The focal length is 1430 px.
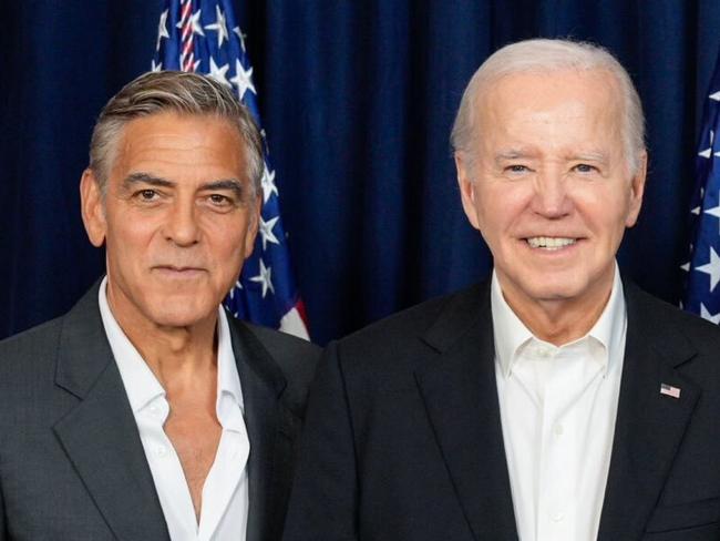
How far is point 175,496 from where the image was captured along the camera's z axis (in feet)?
8.52

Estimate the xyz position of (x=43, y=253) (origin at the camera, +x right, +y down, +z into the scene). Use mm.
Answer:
(-839, -46, 3793)

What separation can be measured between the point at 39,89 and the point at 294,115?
0.68 metres

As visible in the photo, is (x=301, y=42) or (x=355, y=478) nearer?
(x=355, y=478)

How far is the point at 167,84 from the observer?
2713 mm

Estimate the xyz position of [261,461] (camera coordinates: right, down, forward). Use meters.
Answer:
(-0.19, 0.36, 2.71)

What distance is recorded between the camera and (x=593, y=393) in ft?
7.86

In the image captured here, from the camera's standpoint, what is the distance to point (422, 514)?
7.68 ft

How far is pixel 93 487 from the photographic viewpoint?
254cm

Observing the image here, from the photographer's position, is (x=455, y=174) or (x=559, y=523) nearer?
(x=559, y=523)

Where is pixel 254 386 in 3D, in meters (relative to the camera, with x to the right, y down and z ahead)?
(-0.21, 0.23, 2.80)

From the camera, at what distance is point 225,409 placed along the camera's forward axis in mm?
2744

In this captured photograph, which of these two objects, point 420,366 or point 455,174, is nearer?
point 420,366

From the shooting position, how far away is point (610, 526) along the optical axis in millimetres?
2244

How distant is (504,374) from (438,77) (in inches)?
52.4

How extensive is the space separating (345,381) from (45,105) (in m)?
1.66

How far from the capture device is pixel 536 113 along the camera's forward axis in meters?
2.35

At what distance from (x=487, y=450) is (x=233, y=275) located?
658 millimetres

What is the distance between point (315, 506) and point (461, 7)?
5.24ft

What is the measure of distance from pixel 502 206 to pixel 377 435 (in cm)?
43

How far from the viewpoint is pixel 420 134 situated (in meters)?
3.74
